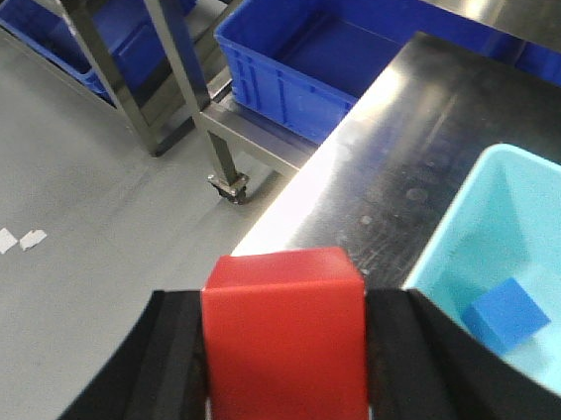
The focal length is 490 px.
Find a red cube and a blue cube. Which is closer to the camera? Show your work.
Red cube: pixel (284, 313), depth ~ 9.9 cm
Blue cube: pixel (504, 316), depth ~ 31.3 cm
Comparison: 9.9 < 31.3
Closer: red cube
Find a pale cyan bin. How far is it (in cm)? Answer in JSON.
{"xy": [522, 219], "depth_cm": 34.4}
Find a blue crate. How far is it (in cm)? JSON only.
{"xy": [308, 41], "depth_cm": 97.8}
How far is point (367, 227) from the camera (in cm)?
38.7
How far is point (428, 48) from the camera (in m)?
0.494
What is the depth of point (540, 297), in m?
0.350
